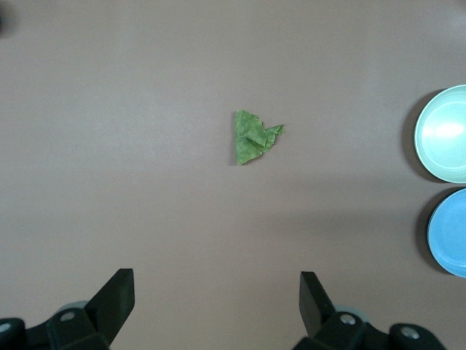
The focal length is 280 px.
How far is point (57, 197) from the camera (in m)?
0.614
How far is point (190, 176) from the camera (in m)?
0.607
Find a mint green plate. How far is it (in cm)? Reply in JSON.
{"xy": [440, 127], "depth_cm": 58.2}
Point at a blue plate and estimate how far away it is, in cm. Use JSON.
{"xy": [447, 225], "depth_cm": 59.1}
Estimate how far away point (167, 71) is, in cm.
59.2
